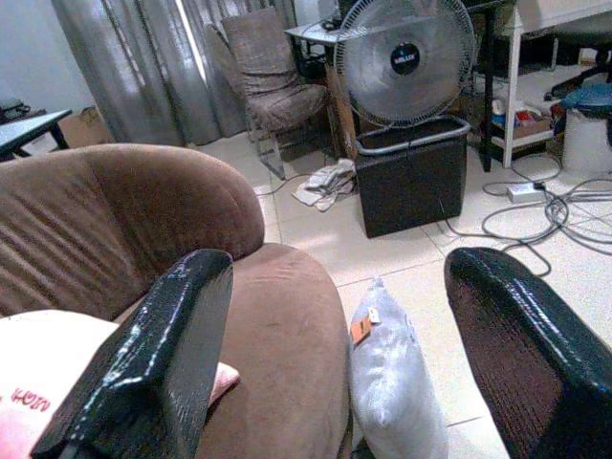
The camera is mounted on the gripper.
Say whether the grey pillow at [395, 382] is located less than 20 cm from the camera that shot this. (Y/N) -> N.
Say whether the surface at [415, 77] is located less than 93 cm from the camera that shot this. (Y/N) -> N.
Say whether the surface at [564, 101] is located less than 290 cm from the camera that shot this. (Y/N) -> Y.
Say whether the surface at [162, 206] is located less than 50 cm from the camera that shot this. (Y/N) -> N.
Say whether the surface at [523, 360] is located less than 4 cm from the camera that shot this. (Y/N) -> N.
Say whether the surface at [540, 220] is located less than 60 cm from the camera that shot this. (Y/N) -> N.
